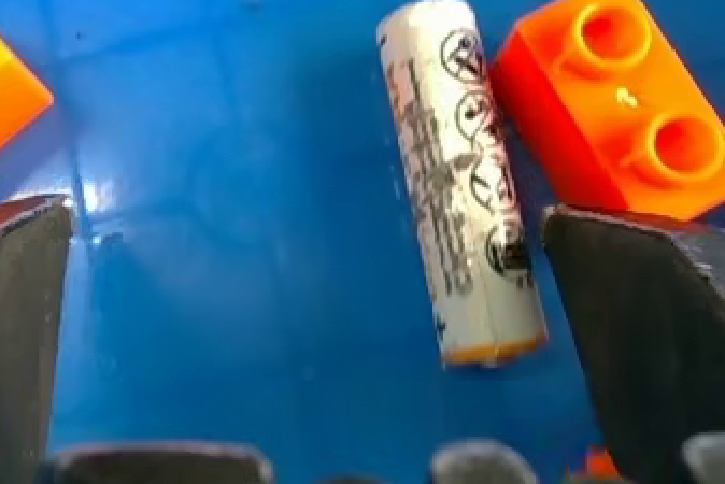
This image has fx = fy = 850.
Input: If a sheet were pulled sideways across the picture so it covered the battery located at (455, 179) before the orange brick located at (624, 93), which side would it come from, right or left?
A: left
B: right
Output: A
Input: Suppose the orange brick located at (624, 93) leans over sideways onto the battery located at (455, 179). Which side of the orange brick located at (624, 93) should be propped, left or right, camera's view?
A: left
B: right
Output: A
